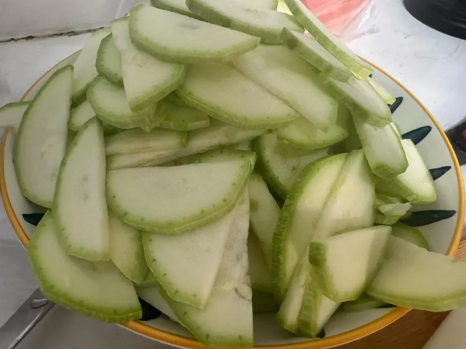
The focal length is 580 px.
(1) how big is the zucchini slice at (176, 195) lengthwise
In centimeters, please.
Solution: 6.4
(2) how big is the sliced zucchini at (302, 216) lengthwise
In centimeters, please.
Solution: 7.1
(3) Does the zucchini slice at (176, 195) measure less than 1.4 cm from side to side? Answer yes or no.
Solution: No
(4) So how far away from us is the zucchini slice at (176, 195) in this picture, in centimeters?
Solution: 27.2
